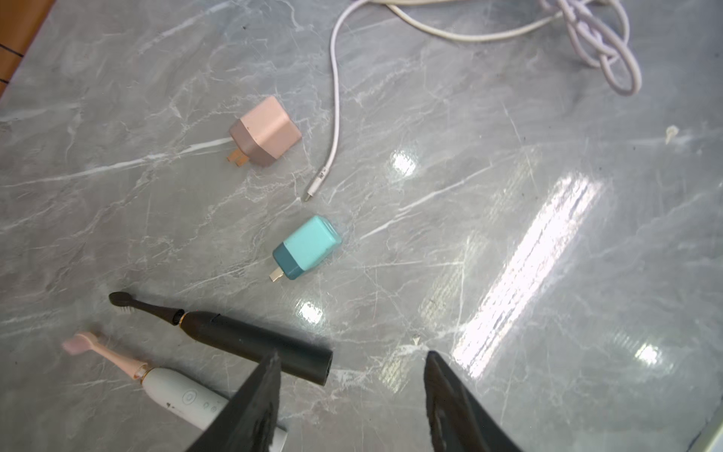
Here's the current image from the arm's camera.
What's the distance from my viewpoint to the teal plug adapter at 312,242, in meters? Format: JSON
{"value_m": 0.187}
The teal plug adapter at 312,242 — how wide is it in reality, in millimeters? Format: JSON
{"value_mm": 28}
